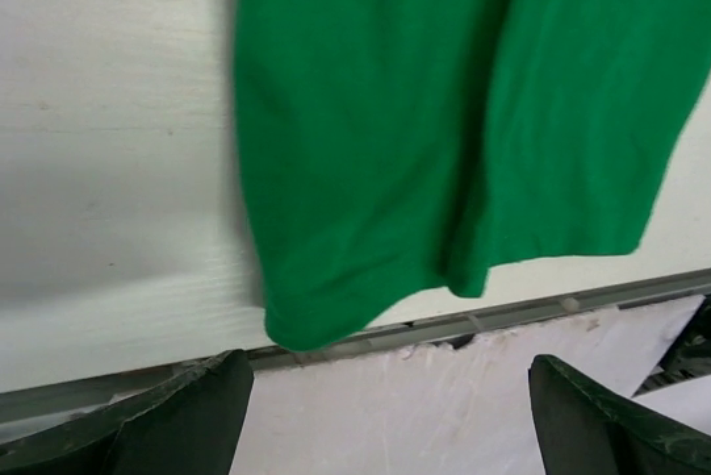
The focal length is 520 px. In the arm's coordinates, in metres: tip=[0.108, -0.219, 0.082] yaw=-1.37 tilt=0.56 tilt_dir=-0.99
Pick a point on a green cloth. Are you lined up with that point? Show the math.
Green cloth: at (436, 134)
Where the gripper would land: (328, 285)
Offset right in the picture ≈ 0.050 m
Offset up in the picture ≈ 0.039 m
Picture right, in the arm's axes = (cos(yaw), sin(yaw)) = (cos(-1.37), sin(-1.37)) = (0.199, -0.980)
Picture up, in the arm's axes = (-sin(yaw), cos(yaw)) = (0.980, 0.199)
Move = offset right × picture right + offset up × picture up = 0.050 × (0.199, -0.980) + 0.039 × (0.980, 0.199) = (0.048, -0.041) m
Goal = tip + move = (0.108, -0.219) + (0.048, -0.041) = (0.156, -0.260) m
Distance to move = √(0.048² + (-0.041)²) = 0.063 m
Lined up (within 0.02 m)? 0.063 ≥ 0.02, so no
